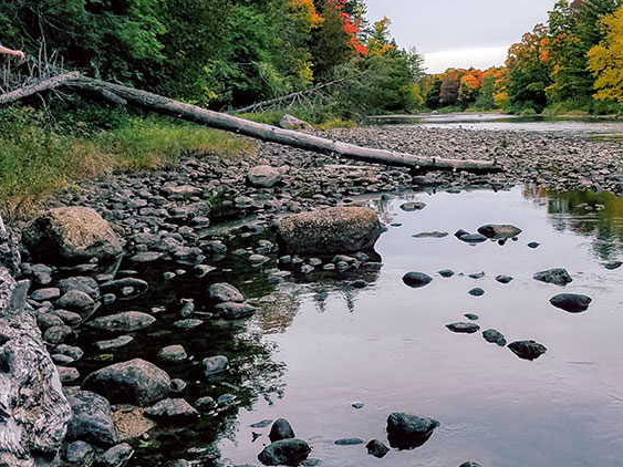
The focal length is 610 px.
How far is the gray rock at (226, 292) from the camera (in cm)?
510.2
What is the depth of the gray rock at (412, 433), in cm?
303.5
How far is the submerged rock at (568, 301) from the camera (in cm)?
491.8
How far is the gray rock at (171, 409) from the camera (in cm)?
320.5
